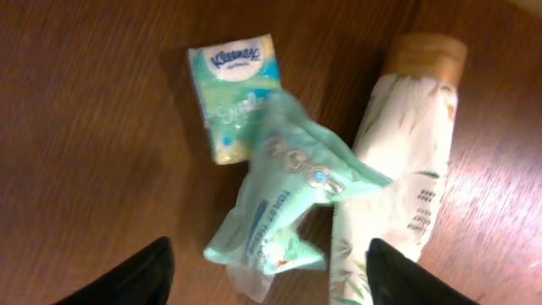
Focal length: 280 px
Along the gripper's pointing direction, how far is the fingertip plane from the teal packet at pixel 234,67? 11.3 centimetres
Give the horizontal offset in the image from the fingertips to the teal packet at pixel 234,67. 2.3 centimetres left
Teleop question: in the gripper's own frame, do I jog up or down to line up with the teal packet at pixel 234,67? up
